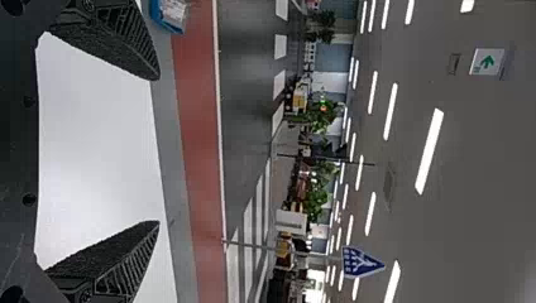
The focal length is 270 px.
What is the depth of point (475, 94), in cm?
288.1
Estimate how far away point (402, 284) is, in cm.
451.1
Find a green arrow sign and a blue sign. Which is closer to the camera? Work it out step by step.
Green arrow sign: pixel (488, 62), depth ≈ 243.1 cm
Blue sign: pixel (362, 265), depth ≈ 314.8 cm
Comparison: 243.1 < 314.8
Closer: green arrow sign
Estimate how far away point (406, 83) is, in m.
5.215
